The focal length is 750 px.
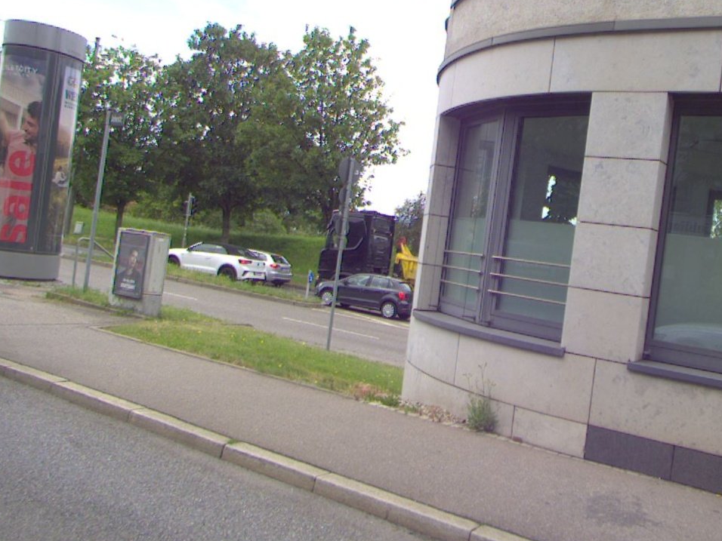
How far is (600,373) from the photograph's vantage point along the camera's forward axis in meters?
5.54

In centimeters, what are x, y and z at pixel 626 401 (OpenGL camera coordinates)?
(199, -95, -540)

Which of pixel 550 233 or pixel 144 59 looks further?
pixel 144 59

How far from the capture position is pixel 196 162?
45.0 meters

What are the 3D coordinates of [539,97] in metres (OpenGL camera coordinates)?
(1.53, 1.43, -6.22)

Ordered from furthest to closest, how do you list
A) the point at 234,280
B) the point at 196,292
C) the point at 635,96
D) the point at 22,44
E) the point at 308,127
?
the point at 308,127 > the point at 234,280 > the point at 196,292 > the point at 22,44 > the point at 635,96

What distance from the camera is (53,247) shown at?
1579 cm

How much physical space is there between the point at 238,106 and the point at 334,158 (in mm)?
11613

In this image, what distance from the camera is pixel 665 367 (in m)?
5.32

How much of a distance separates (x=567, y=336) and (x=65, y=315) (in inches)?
292

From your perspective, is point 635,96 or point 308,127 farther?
point 308,127

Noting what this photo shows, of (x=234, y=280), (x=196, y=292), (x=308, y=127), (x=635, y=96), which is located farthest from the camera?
(x=308, y=127)

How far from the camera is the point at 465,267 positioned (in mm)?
7761

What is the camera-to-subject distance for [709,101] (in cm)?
528

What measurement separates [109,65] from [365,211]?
50.2ft

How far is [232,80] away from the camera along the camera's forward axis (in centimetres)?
4373

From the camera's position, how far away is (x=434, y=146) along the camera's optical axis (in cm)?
782

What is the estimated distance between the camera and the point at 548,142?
935 centimetres

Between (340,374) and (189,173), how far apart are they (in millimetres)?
36268

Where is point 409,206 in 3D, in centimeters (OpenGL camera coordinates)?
(278, 347, -4161)

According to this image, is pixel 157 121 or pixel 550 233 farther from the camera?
pixel 157 121

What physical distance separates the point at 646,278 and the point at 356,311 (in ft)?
73.8

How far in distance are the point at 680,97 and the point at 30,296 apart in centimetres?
1049
